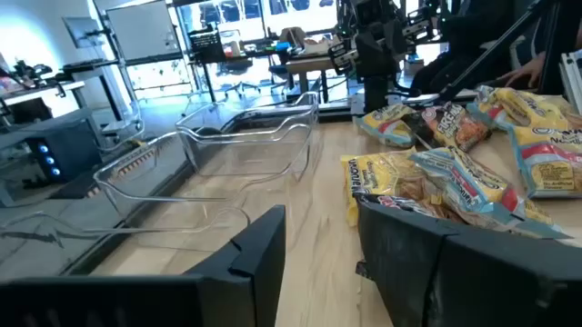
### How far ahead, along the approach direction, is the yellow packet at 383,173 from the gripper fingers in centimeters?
approximately 28.3 cm

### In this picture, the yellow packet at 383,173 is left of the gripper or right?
right

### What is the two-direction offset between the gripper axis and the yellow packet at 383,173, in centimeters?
11.3 cm to the right and 9.3 cm down

